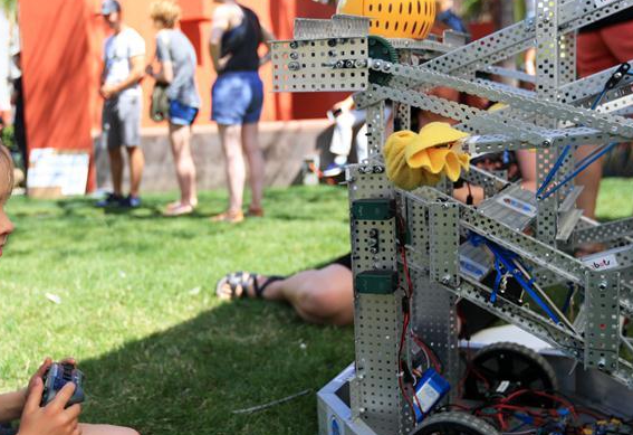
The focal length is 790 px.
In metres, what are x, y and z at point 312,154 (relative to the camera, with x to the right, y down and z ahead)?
(-0.07, -0.92, 11.75)

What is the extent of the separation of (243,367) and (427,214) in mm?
1352

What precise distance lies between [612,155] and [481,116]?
34.5 feet

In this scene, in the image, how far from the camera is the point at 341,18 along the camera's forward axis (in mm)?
2023

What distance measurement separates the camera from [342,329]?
142 inches

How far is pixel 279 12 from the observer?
16805 mm

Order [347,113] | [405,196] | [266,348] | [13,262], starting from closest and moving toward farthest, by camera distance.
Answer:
[405,196] < [266,348] < [13,262] < [347,113]

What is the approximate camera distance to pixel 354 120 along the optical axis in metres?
11.0

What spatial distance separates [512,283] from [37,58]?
10573 mm

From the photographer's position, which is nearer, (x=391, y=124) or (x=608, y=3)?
(x=608, y=3)

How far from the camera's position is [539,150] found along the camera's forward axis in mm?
2520

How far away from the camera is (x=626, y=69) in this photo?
204 centimetres

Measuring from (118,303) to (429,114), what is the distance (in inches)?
80.3

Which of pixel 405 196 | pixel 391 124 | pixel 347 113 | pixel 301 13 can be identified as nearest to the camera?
pixel 405 196

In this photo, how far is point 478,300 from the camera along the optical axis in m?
2.02

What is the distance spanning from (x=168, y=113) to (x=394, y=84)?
19.4ft

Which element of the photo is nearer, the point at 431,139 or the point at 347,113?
the point at 431,139

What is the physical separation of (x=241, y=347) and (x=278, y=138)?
8507 mm

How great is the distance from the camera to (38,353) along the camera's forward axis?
3.31 m

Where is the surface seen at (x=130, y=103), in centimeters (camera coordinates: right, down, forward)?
(-195, -119, 821)

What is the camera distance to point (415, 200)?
2.08 meters

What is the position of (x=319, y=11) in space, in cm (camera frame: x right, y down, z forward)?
(6, -470, 1839)
